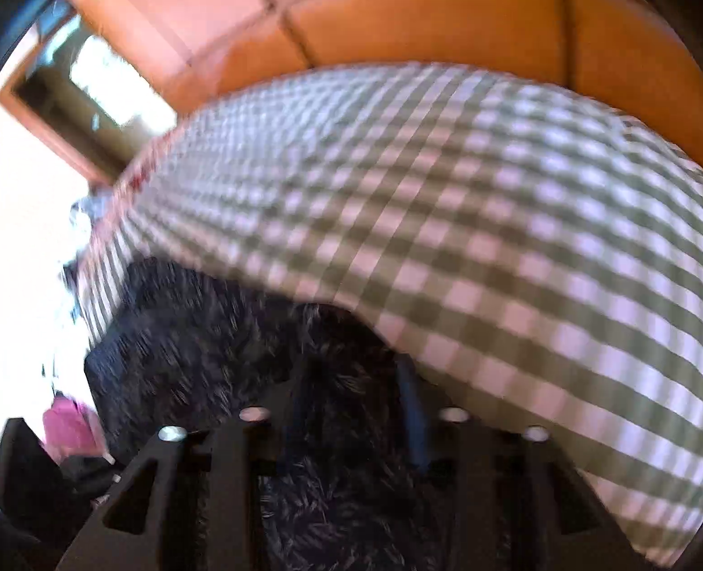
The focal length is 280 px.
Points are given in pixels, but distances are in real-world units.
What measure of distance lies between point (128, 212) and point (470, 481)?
734mm

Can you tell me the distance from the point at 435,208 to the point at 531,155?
0.09 m

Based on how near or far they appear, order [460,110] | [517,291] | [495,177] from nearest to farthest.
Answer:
1. [517,291]
2. [495,177]
3. [460,110]

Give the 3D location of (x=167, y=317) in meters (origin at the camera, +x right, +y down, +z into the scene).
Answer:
(-0.157, 0.026, 0.200)

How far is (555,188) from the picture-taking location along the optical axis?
14.3 centimetres

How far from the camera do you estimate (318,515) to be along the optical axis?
0.10m

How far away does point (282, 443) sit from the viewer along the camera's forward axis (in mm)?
63

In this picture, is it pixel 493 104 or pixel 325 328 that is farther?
pixel 493 104

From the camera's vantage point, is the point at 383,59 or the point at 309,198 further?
the point at 383,59

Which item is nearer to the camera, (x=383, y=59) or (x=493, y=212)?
(x=493, y=212)

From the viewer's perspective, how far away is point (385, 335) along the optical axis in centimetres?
15.3

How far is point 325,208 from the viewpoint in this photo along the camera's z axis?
212mm

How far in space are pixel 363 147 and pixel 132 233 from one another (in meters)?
0.47

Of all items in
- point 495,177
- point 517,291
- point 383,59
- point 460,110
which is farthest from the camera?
point 383,59

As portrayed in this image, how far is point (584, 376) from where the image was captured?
0.10 metres

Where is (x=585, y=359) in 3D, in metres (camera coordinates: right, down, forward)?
(0.119, 0.036, 0.101)

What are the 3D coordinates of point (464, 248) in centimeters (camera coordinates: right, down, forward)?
(6.6, -2.2, 15.3)

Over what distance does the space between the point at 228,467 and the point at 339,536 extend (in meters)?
0.10

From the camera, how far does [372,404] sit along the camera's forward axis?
0.388ft

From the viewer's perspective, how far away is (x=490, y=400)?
0.12 m

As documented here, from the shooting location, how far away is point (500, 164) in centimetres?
16.6

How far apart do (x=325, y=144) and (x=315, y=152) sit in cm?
1.4

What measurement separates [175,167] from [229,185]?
281mm
